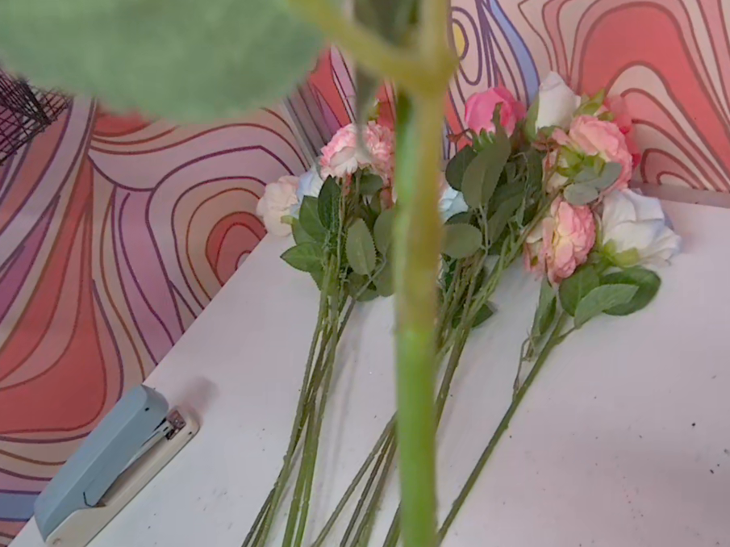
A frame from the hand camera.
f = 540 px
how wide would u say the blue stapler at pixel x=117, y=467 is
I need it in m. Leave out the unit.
0.064
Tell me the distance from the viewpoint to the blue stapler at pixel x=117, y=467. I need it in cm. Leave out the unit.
49.0
